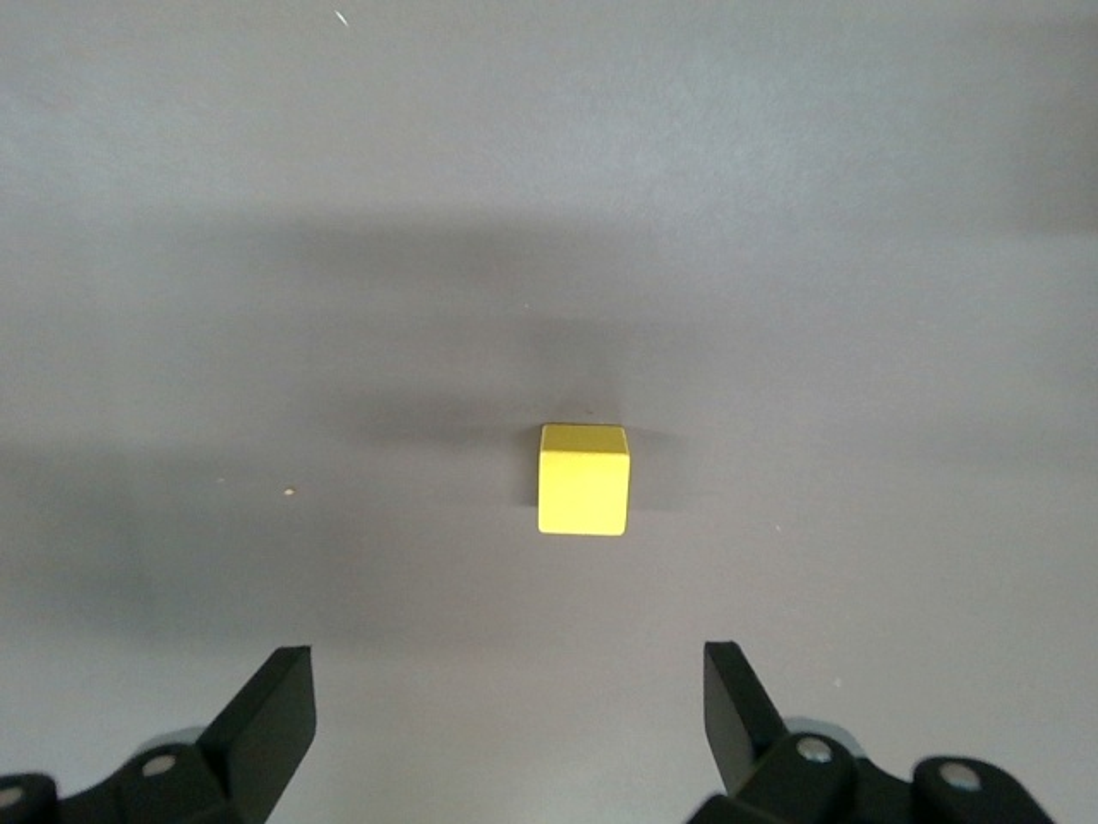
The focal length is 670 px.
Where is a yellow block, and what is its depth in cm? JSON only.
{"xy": [585, 479], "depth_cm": 36.5}
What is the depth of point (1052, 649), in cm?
43.4
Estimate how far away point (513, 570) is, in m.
0.436
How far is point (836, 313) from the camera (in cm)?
37.4
